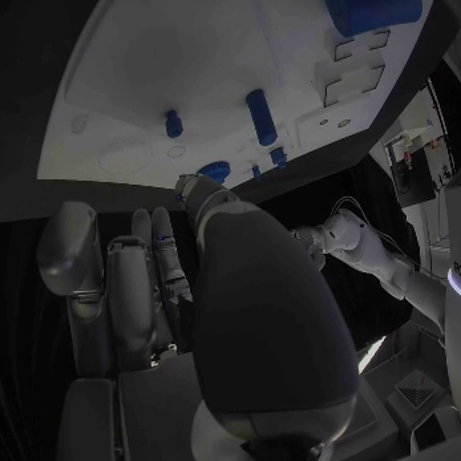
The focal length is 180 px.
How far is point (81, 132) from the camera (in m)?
0.114
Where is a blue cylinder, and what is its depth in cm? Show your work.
Pixel: (257, 102)
Edge pixels: (253, 92), (270, 144)
Span in pixels = √((270 − 253)² + (144 − 92)²) = 55 px
Physical span ≈ 3.8 cm
Distance = focal length × physical span / span in pixels = 180 × 3.8 / 55 = 12.4 cm
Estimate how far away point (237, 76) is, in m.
0.106
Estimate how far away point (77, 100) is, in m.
0.078
